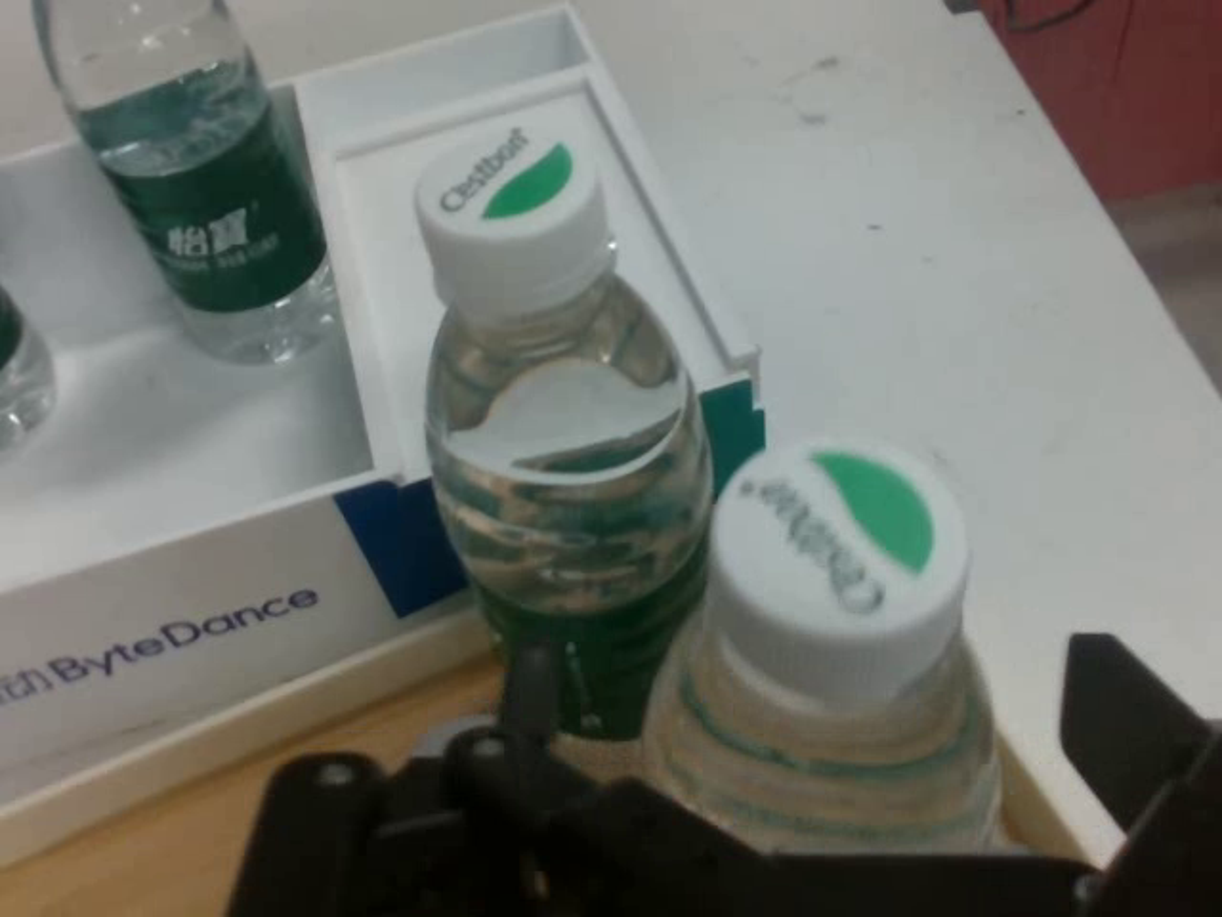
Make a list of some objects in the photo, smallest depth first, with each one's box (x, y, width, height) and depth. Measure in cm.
clear plastic water bottle: [416, 122, 296, 654], 22.0 cm
white box: [0, 8, 764, 856], 30.6 cm
clear plastic water bottle: [34, 0, 302, 363], 35.5 cm
clear plastic water bottle: [0, 288, 55, 165], 43.1 cm

